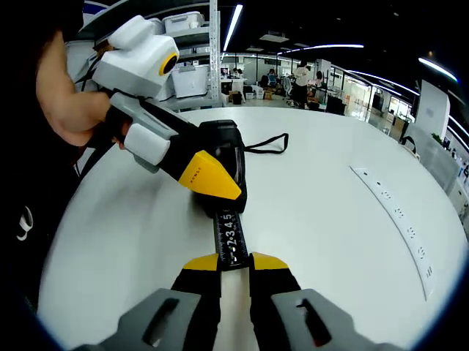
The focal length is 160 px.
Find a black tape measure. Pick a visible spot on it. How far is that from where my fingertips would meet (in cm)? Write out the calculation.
Where the fingertips would meet: pixel (241, 251), depth: about 12.5 cm
Black tape measure: pixel (230, 243), depth: about 12.0 cm
Ahead = object depth - fingertip depth = 12.0 - 12.5 = -0.5 cm
Right of the fingertips: about -0.9 cm
Down from the fingertips: about -1.0 cm
Straight-line distance = sqrt(ahead^2 + right^2 + down^2) = sqrt((-0.5)^2 + (-0.9)^2 + (-1.0)^2) = 1.4 cm
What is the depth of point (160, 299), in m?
0.05
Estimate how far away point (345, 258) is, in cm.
11.2
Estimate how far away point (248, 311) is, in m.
0.09
